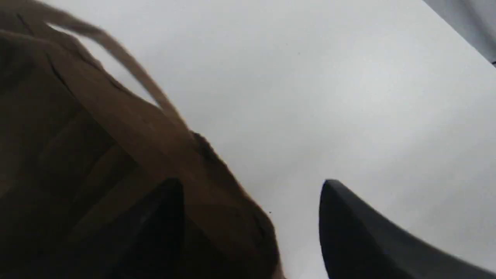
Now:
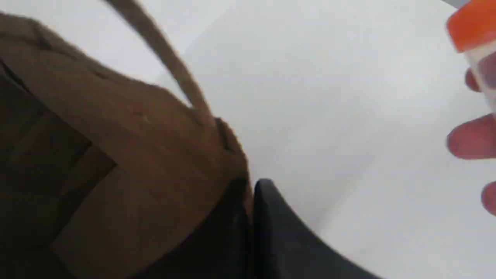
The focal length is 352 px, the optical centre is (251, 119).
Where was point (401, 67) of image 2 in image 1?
[394, 72]
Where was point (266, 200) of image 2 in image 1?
on the gripper
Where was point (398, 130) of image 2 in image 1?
[379, 129]
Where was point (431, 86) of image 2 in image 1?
[417, 96]
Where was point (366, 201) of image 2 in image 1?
hidden
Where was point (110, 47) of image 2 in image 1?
out of view
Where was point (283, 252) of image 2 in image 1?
on the gripper
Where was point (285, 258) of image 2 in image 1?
on the gripper
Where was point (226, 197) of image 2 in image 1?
on the gripper
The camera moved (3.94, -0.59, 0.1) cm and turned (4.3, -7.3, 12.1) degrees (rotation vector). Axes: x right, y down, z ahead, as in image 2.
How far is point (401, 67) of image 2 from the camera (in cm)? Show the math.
In image 1: (394, 72)
Lens distortion: small
With the camera's turn undone = (394, 72) rotated by (-4.3, 7.3, -12.1) degrees = (436, 61)
Shift in x = 436 - 401 = 35 px
Pixels from centre = 436 - 251 = 185 px
Depth = (focal length * move right - pixels from centre * move ahead) / shift = (352 * 3.94 - 185 * 0.1) / 35 = (1386.88 - 18.5) / 35 = 1368.38 / 35 = 39.1 cm
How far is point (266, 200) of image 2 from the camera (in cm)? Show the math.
In image 1: it moves with the camera, so can't triangulate
Depth by eye ≈ 9.8 cm
